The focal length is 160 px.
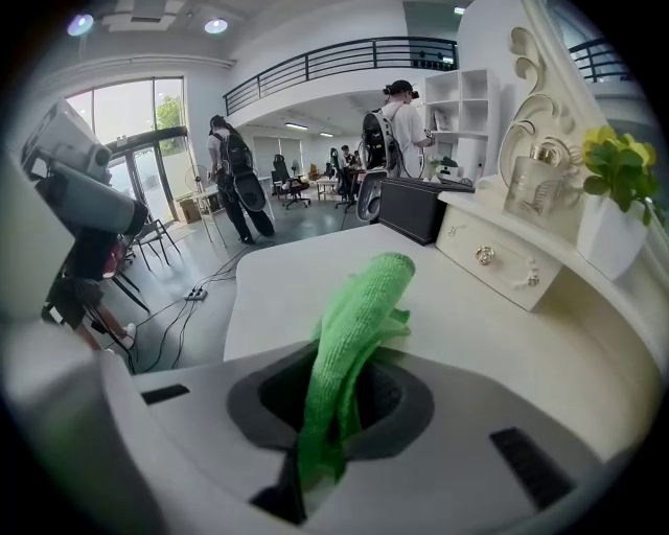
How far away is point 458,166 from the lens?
1829 millimetres

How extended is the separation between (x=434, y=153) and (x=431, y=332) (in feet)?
6.771

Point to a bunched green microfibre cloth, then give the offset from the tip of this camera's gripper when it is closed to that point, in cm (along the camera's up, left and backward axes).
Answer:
(355,315), offset (2.9, -1.7, 3.5)

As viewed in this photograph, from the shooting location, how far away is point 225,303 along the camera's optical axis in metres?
1.155

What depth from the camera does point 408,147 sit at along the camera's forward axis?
1.036 meters

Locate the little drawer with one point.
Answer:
(497, 262)

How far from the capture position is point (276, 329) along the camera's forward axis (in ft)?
0.436

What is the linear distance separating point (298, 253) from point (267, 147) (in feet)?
17.881

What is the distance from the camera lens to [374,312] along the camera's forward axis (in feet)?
0.231

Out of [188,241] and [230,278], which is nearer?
[230,278]

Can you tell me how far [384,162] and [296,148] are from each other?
439.8 cm

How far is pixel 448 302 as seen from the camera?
148 millimetres

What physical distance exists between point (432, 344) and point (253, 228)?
2.759 m

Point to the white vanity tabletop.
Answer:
[523, 346]

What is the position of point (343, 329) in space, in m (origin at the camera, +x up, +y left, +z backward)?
(-0.031, -0.004, -0.071)

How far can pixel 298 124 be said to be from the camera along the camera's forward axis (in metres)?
3.808

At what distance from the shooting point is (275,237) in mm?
2129

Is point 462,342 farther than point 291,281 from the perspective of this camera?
No

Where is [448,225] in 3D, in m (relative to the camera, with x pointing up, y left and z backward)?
(0.058, -0.171, -0.201)

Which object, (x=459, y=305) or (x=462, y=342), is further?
(x=459, y=305)
